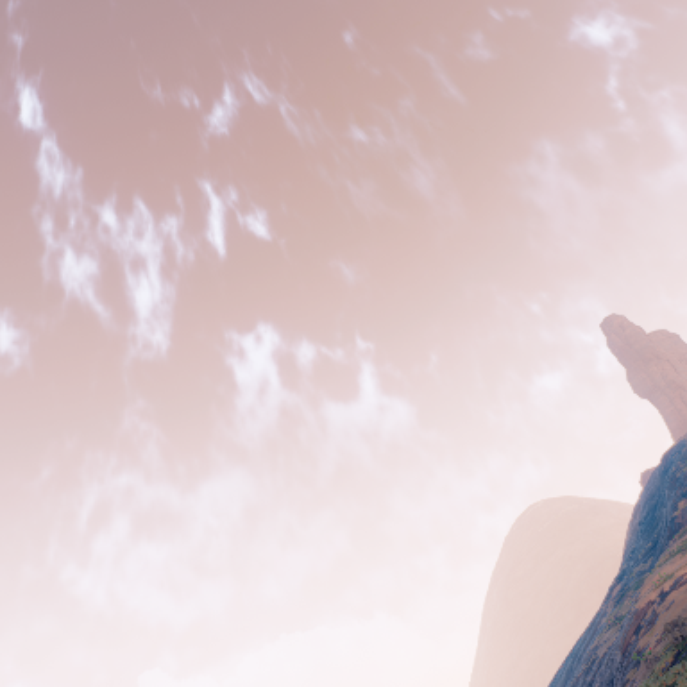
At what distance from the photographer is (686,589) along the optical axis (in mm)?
25999

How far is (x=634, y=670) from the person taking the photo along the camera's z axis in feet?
76.8

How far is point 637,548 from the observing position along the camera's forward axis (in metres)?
56.1

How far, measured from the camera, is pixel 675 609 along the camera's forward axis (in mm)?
24674

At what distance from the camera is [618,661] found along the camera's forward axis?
28.0m

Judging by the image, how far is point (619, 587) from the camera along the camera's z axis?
172 feet

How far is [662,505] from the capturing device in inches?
2230

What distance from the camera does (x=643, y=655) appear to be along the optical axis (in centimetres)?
2187

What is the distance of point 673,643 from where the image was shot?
1901 centimetres
